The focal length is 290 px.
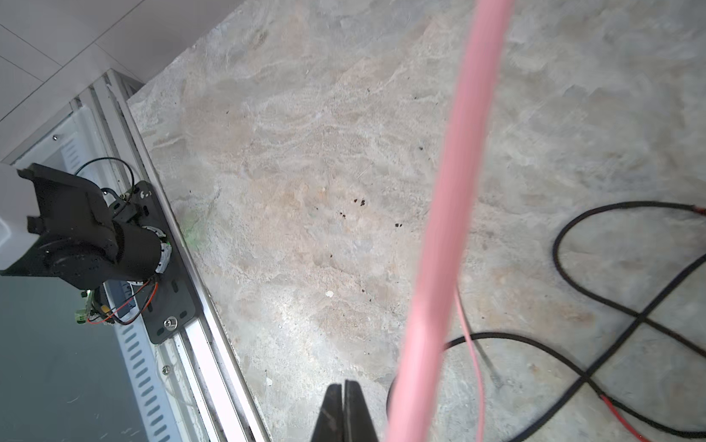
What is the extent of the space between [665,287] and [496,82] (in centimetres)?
23.8

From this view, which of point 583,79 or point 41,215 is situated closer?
point 41,215

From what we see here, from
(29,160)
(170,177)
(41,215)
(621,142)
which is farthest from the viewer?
(29,160)

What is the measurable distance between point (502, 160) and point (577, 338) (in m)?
0.170

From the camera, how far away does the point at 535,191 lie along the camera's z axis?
297 mm

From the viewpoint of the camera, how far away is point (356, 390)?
0.283 ft

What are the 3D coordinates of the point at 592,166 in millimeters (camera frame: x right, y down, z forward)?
(234, -49, 293)

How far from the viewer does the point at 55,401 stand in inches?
13.42

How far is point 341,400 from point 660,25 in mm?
453

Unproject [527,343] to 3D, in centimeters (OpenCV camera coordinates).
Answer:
(16.0, 10.6, 26.6)

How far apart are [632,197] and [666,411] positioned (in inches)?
6.70

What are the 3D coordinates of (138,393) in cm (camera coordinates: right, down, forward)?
(-25.6, 19.2, 32.3)

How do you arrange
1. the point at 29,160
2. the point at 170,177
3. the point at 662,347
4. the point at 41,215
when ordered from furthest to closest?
the point at 29,160, the point at 170,177, the point at 662,347, the point at 41,215

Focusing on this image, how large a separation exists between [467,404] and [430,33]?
1.267 feet

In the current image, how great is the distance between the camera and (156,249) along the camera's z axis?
0.332m

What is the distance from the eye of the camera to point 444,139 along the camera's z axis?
32.7cm

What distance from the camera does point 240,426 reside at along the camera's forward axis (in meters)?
0.295

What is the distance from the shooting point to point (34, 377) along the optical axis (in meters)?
0.355

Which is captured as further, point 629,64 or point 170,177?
point 170,177

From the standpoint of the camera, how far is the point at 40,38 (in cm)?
39.1

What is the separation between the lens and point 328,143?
0.357 meters

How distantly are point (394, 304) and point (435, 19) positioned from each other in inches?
12.78
